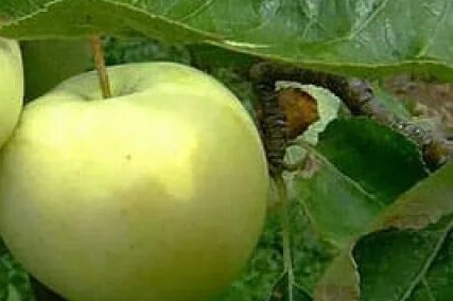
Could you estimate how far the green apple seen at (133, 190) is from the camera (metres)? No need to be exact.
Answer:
0.55 metres
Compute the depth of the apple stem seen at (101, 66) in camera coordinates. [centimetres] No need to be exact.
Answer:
57 centimetres
